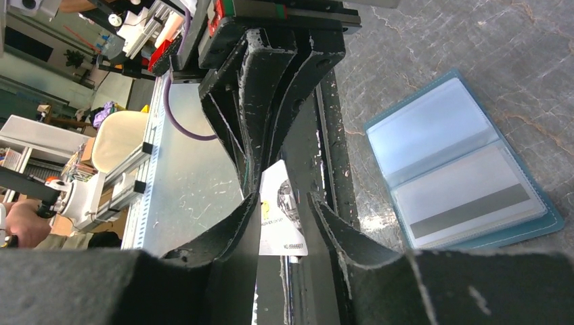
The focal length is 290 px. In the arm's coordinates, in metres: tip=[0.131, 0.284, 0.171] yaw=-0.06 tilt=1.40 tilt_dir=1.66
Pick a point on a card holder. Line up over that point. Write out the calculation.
Card holder: at (460, 169)
Where the gripper would land: (297, 202)
Offset right in the picture ≈ 0.061 m
Offset up in the picture ≈ 0.051 m
Picture right, in the arm's axes = (cos(yaw), sin(yaw)) = (cos(-0.06), sin(-0.06)) = (0.998, -0.060)
Picture up, in the arm's axes = (-sin(yaw), cos(yaw)) = (0.060, 0.998)
Move = offset right × picture right + offset up × picture up = 0.061 × (0.998, -0.060) + 0.051 × (0.060, 0.998) = (0.064, 0.047) m
New position = tip + move = (0.131, 0.284) + (0.064, 0.047) = (0.195, 0.331) m
Distance to move = √(0.064² + 0.047²) = 0.079 m
Lined up before moving (within 0.02 m)? 0.079 ≥ 0.02, so no
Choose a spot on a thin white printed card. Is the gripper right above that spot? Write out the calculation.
Thin white printed card: at (281, 210)
Where the gripper would land: (297, 202)
Offset right in the picture ≈ -0.018 m
Offset up in the picture ≈ 0.002 m
Picture right, in the arm's axes = (cos(yaw), sin(yaw)) = (cos(-0.06), sin(-0.06)) = (0.998, -0.060)
Picture up, in the arm's axes = (-sin(yaw), cos(yaw)) = (0.060, 0.998)
Move = offset right × picture right + offset up × picture up = -0.018 × (0.998, -0.060) + 0.002 × (0.060, 0.998) = (-0.018, 0.003) m
New position = tip + move = (0.131, 0.284) + (-0.018, 0.003) = (0.113, 0.287) m
Distance to move = √((-0.018)² + 0.003²) = 0.018 m
Lined up (within 0.02 m)? 0.018 < 0.02, so yes
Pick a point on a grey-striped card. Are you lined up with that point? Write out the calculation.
Grey-striped card: at (470, 210)
Where the gripper would land: (297, 202)
Offset right in the picture ≈ 0.060 m
Offset up in the picture ≈ 0.017 m, after correcting for the viewing angle (in raw pixels, the point is below the landing spot)
Picture right, in the arm's axes = (cos(yaw), sin(yaw)) = (cos(-0.06), sin(-0.06)) = (0.998, -0.060)
Picture up, in the arm's axes = (-sin(yaw), cos(yaw)) = (0.060, 0.998)
Move = offset right × picture right + offset up × picture up = 0.060 × (0.998, -0.060) + 0.017 × (0.060, 0.998) = (0.061, 0.013) m
New position = tip + move = (0.131, 0.284) + (0.061, 0.013) = (0.192, 0.297) m
Distance to move = √(0.061² + 0.013²) = 0.062 m
Lined up (within 0.02 m)? 0.062 ≥ 0.02, so no
